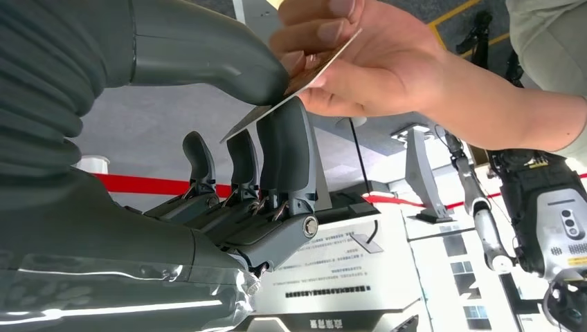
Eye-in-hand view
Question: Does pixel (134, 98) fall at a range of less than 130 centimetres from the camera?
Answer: No.

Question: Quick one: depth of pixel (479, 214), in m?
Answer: 1.526

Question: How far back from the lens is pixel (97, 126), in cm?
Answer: 206.3

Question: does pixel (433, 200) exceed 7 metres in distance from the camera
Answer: No.

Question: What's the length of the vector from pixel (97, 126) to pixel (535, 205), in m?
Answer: 2.727

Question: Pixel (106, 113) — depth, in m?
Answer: 1.921

